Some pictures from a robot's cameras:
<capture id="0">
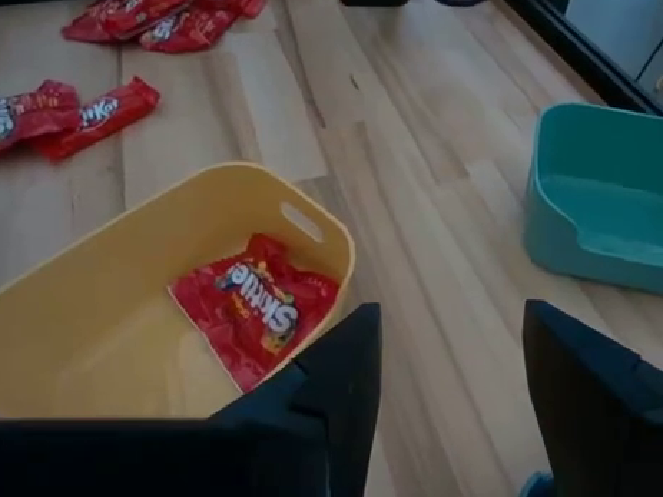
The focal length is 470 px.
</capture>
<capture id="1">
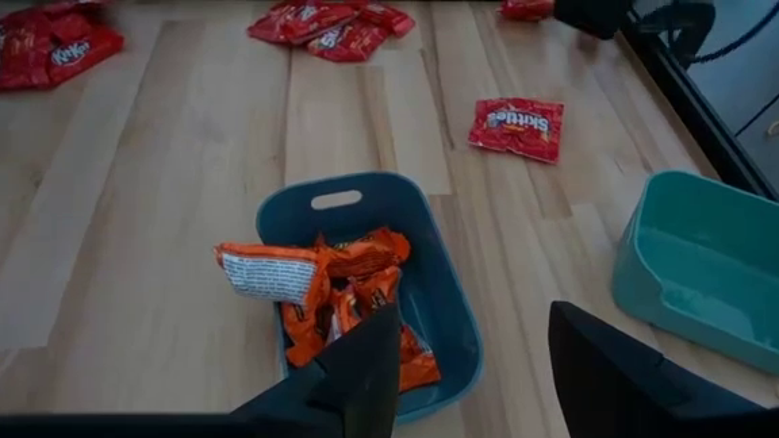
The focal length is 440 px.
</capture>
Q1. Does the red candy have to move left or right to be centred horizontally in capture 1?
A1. left

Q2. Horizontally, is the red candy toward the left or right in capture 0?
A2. left

